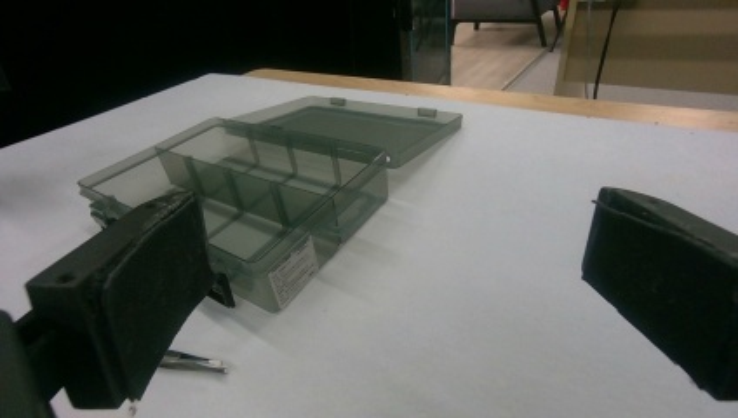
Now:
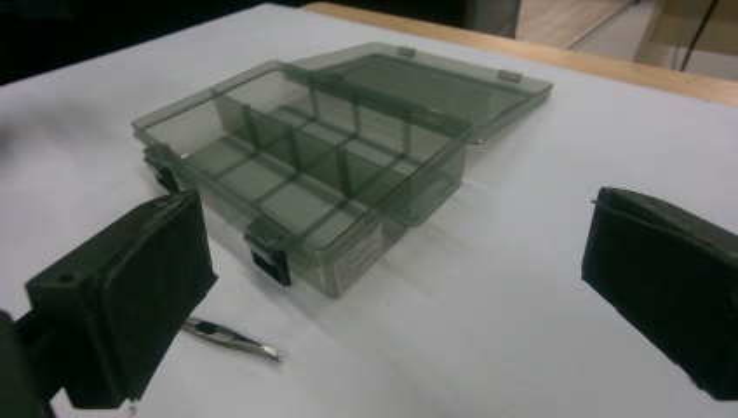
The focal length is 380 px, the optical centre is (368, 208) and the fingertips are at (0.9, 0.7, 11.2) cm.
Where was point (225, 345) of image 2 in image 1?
[170, 368]
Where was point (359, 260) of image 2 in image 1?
[294, 274]
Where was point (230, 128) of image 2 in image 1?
[176, 181]
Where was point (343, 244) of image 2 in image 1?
[275, 257]
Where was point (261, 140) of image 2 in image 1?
[206, 188]
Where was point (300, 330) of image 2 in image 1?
[244, 344]
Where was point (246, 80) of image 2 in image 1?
[190, 137]
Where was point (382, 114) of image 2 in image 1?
[312, 152]
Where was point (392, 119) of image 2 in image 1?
[322, 156]
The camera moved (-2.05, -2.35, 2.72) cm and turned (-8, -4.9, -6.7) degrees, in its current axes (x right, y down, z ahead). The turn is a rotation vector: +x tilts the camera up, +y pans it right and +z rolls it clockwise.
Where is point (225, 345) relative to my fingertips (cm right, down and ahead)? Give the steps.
Match in image 1: (170, 368)
Lens distortion: small
Corrected for the turn = (170, 368) rotated by (8, 4.9, 6.7) degrees = (204, 284)
Shift in y = 284 - 345 = -61 px
Pixels from centre = 284 - 208 = 76 px
Depth = (focal length · move down - pixels from centre · move ahead) / shift = (380 · (-2.35) - 76 · 2.72) / (-61) = (-893 - 206.72) / (-61) = -1099.72 / (-61) = 18.0 cm
Right of the camera = (x - centre x) · depth / focal length = (225 - 368) · 18.0 / 380 = -6.8 cm
Down from the camera = (y - centre y) · depth / focal length = (345 - 208) · 18.0 / 380 = 6.5 cm
Offset = (right, down, depth) - fingertips = (-6.8, 6.5, 18.0) - (0.9, 0.7, 11.2) = (-7.7, 5.8, 6.8) cm
Would closing now pinch that exact spot? no
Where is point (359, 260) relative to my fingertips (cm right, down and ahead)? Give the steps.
Match in image 1: (294, 274)
Lens distortion: small
Corrected for the turn = (294, 274) rotated by (8, 4.9, 6.7) degrees = (324, 213)
Shift in y = 213 - 260 = -47 px
Pixels from centre = 213 - 208 = 5 px
Depth = (focal length · move down - pixels from centre · move ahead) / shift = (380 · (-2.35) - 5 · 2.72) / (-47) = (-893 - 13.6) / (-47) = -906.6 / (-47) = 19.3 cm
Right of the camera = (x - centre x) · depth / focal length = (359 - 368) · 19.3 / 380 = -0.5 cm
Down from the camera = (y - centre y) · depth / focal length = (260 - 208) · 19.3 / 380 = 2.6 cm
Offset = (right, down, depth) - fingertips = (-0.5, 2.6, 19.3) - (0.9, 0.7, 11.2) = (-1.4, 1.9, 8.1) cm
Would closing now pinch that exact spot? no
